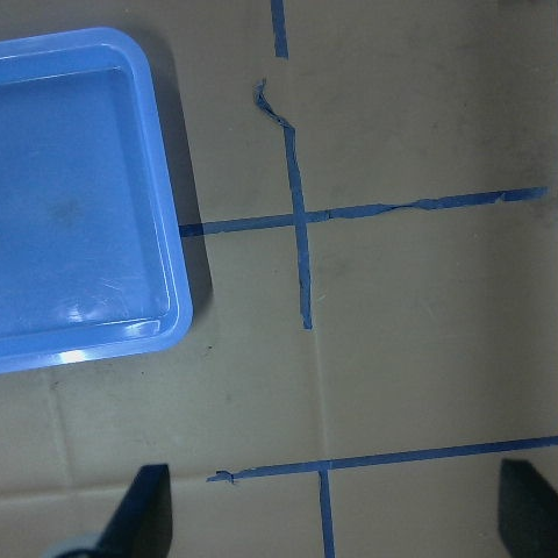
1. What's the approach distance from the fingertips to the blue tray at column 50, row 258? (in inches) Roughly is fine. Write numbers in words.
thirteen inches
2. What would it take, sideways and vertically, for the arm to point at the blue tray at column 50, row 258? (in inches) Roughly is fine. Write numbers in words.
left: nine inches and up: two inches
